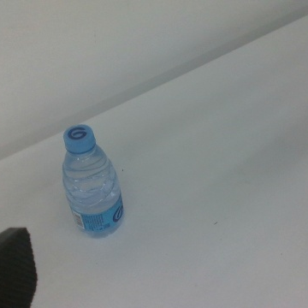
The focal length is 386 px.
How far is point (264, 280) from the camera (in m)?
0.45
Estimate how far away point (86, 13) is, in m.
0.60
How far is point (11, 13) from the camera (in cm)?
53.1
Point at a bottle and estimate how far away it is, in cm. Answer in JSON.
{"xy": [93, 183], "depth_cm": 42.8}
